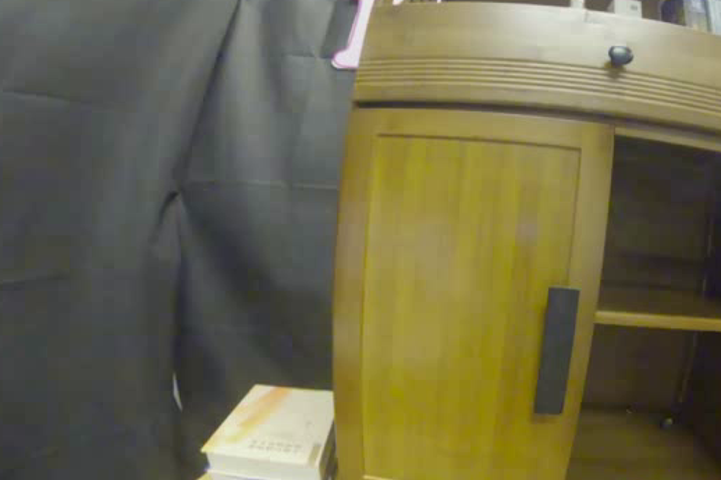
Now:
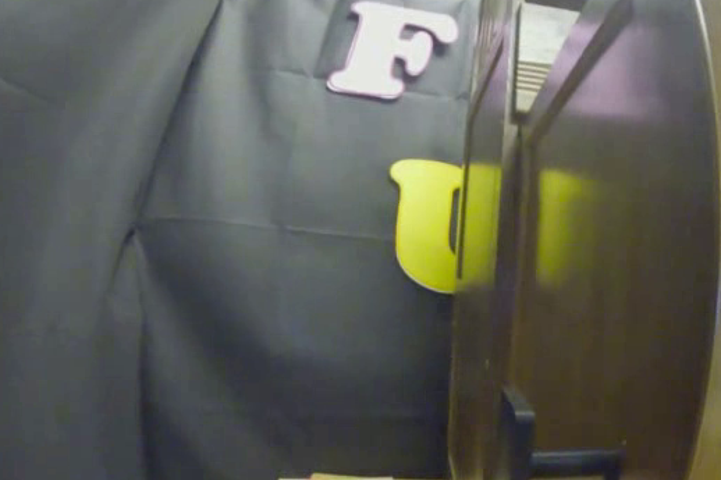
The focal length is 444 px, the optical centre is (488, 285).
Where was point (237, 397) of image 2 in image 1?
[251, 322]
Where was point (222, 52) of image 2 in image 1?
[241, 42]
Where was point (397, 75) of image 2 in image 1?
hidden
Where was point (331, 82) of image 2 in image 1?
[336, 61]
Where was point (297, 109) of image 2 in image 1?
[305, 86]
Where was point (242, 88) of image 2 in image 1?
[262, 72]
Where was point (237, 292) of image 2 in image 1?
[255, 239]
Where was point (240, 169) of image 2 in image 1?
[259, 140]
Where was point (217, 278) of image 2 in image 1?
[240, 228]
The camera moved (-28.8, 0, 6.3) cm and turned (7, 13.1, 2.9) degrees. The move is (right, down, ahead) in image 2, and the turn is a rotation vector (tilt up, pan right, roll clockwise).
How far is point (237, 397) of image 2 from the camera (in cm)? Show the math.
In image 1: (251, 322)
Lens distortion: too large to triangulate
Estimated depth: about 73.0 cm
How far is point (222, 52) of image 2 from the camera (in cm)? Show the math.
In image 1: (241, 42)
Lens distortion: too large to triangulate
Estimated depth: about 74.4 cm
